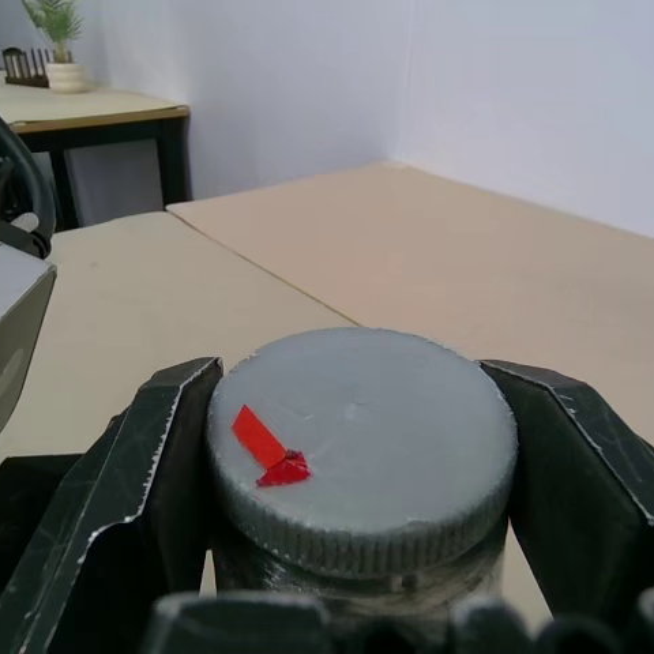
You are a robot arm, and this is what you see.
Tell me how far into the scene the grey lid sits, measured from the camera. (in m)
0.077m.

will need to grip the grey lid, how wide is it
(in m)
0.042m.

